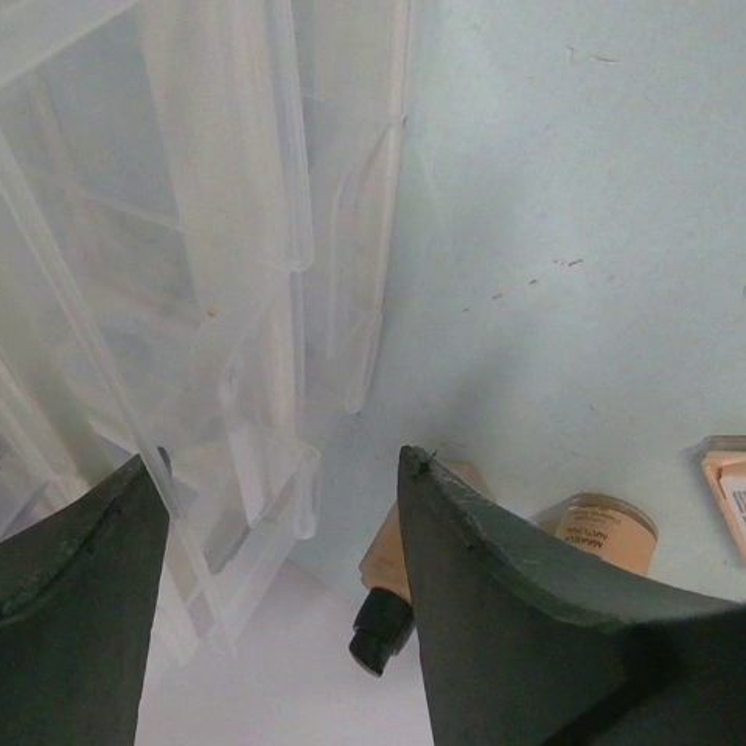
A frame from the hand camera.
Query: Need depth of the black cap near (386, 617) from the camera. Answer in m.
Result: Approx. 0.280 m.
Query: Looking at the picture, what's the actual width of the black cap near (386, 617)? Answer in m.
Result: Approx. 0.022 m.
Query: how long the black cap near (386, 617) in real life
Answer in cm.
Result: Approx. 3.2 cm.
